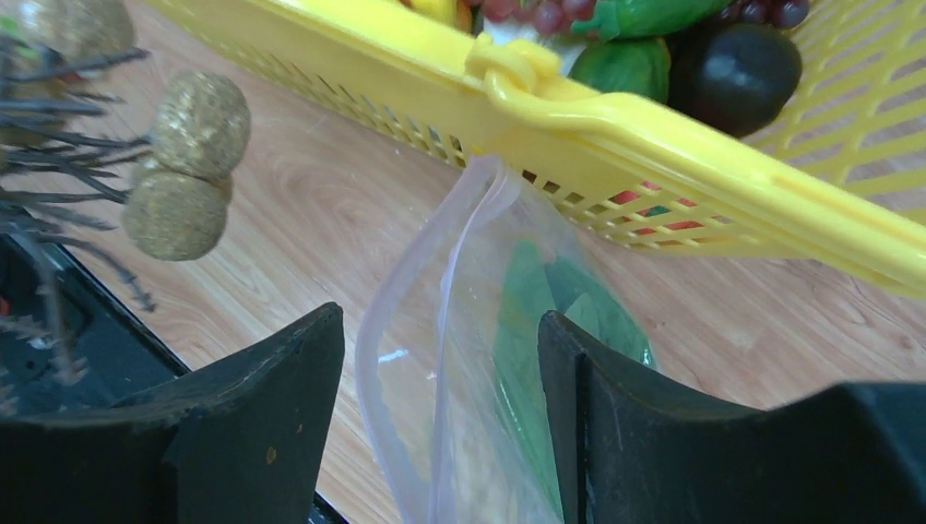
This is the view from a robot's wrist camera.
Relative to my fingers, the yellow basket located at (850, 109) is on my right.
